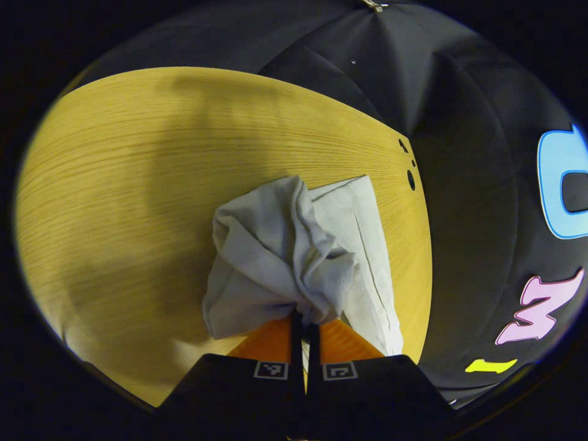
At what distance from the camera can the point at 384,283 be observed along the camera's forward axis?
0.226 metres

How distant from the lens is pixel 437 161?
38.0 cm

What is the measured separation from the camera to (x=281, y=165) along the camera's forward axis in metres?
0.136

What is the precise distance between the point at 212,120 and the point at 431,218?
1.839 feet

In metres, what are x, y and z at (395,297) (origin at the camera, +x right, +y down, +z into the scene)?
(0.161, 0.139, 0.259)

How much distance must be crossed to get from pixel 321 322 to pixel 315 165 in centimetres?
13.5

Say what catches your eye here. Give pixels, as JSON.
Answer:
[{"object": "yellow wood-grain table", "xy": [130, 202]}, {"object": "white cotton trousers", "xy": [283, 256]}]

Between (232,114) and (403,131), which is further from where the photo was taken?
(403,131)

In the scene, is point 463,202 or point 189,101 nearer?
point 189,101

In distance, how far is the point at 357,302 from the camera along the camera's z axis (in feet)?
0.571

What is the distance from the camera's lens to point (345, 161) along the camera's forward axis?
0.638 ft

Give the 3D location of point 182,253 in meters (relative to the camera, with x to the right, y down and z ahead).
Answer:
(-0.057, 0.019, 0.087)

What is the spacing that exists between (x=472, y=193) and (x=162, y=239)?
548 mm

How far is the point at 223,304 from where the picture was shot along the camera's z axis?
0.091 meters

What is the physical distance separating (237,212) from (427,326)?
74.1 cm

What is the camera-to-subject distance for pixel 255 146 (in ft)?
0.401

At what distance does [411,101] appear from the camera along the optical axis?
0.335m

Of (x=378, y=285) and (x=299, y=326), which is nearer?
(x=299, y=326)
